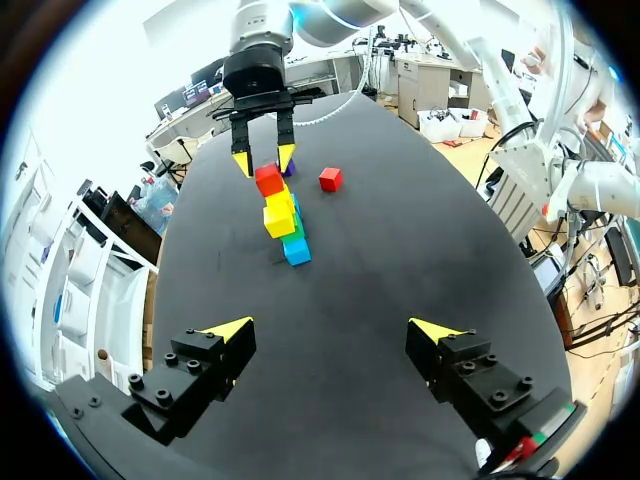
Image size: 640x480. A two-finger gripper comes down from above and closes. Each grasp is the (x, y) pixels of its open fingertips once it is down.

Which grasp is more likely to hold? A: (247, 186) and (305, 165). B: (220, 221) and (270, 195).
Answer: A

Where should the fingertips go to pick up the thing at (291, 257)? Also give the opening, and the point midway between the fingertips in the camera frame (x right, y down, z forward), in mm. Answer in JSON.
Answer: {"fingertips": [[258, 202], [293, 186]], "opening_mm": 51, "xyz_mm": [-71, -66, 265]}

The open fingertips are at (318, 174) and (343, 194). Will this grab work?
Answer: Yes

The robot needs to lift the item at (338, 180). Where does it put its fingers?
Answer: [[317, 195], [346, 171]]

